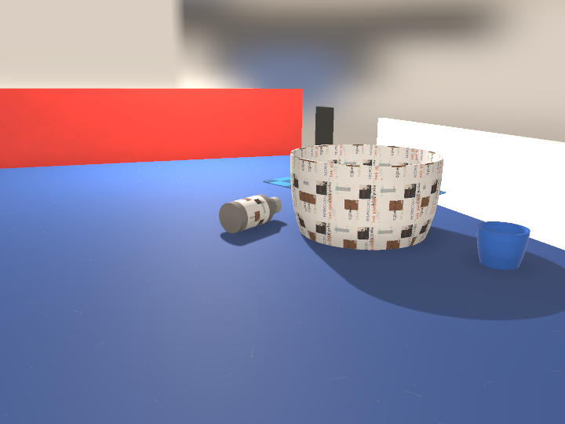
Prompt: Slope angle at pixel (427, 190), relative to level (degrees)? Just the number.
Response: 87

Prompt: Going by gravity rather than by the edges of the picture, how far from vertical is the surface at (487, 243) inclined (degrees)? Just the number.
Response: 7

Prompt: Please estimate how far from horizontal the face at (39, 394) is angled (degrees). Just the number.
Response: 0

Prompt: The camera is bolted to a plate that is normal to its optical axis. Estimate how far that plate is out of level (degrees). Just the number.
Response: 76

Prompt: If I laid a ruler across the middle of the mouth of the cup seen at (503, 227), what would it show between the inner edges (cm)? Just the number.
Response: 6.2

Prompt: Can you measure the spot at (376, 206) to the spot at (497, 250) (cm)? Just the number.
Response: 17.5

